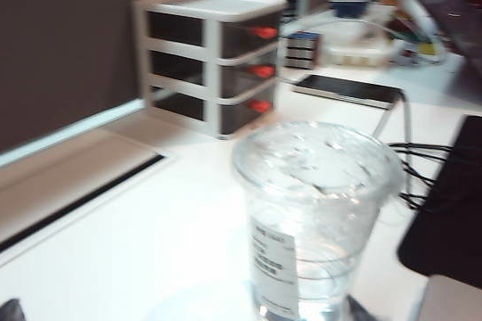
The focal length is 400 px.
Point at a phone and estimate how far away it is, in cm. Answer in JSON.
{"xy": [375, 95], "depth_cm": 63.5}
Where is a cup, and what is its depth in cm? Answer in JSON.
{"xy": [317, 180], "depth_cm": 20.7}
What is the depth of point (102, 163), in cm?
47.2
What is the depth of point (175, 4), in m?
0.513
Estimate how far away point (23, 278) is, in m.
0.314
